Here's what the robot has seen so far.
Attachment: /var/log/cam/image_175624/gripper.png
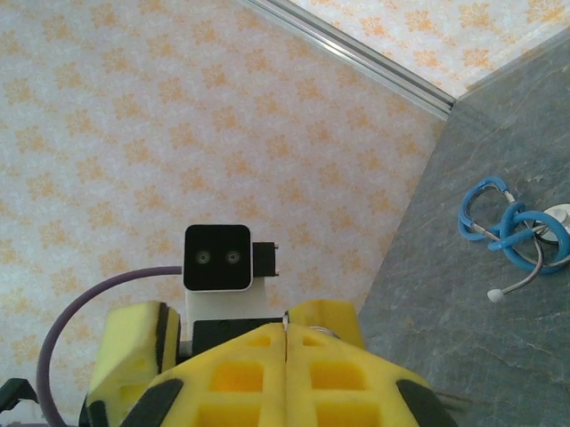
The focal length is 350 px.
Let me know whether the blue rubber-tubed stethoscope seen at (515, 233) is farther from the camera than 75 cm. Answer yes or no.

no

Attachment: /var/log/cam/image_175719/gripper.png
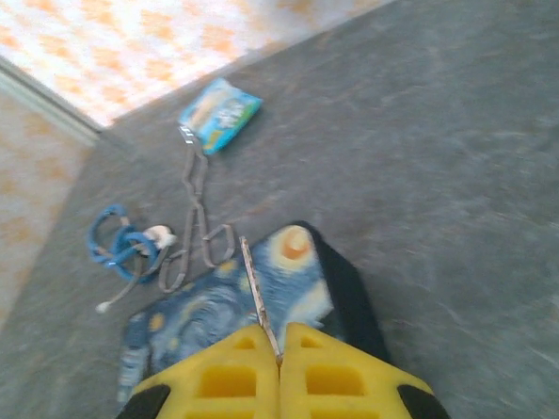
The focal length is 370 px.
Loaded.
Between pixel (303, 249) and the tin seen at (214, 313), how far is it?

approx. 7.2 cm

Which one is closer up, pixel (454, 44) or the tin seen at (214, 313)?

the tin seen at (214, 313)

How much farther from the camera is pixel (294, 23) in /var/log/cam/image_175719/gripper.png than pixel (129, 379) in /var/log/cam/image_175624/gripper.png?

38.8 cm

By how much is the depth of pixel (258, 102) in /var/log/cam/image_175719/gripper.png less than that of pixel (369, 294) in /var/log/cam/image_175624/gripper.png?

20.8 cm

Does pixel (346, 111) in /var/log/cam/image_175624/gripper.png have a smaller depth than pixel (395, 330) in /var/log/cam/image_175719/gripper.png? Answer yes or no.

no

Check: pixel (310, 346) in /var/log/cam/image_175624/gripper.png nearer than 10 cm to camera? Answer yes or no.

yes

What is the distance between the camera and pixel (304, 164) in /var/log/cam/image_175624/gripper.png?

approx. 73.5 cm

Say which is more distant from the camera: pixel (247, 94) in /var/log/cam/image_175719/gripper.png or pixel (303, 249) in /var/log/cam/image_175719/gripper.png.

pixel (247, 94) in /var/log/cam/image_175719/gripper.png

